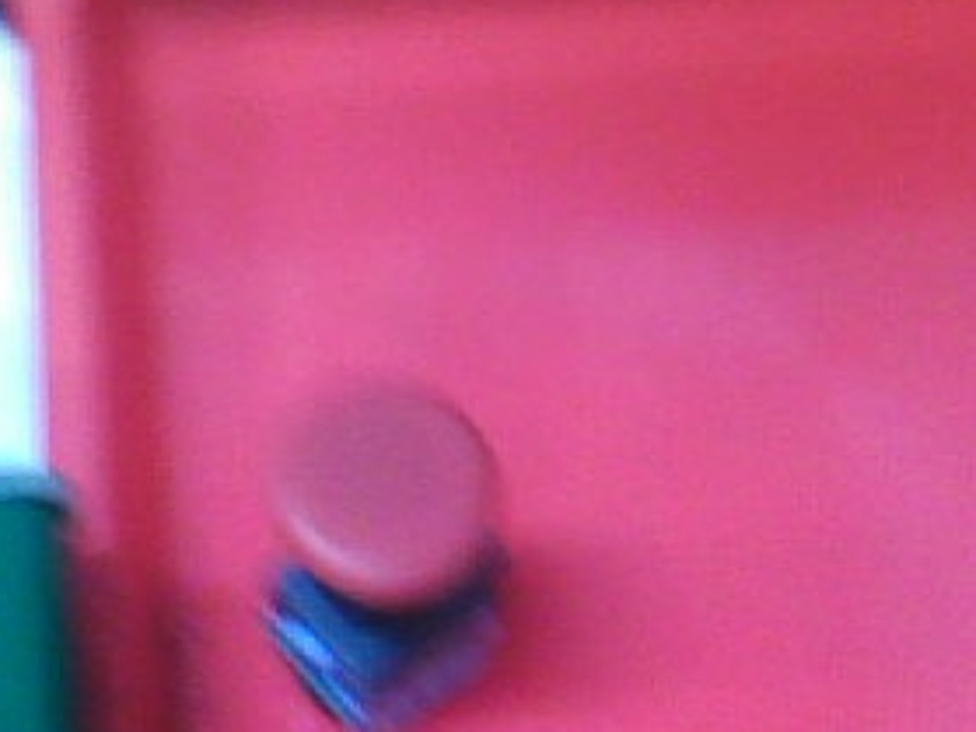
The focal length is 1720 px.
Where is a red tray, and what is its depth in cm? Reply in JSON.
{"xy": [883, 208], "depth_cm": 38.7}
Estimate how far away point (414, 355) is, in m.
0.38
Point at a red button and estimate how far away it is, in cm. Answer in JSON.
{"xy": [383, 495], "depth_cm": 27.7}
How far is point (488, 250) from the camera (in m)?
0.39
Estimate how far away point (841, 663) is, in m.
0.35
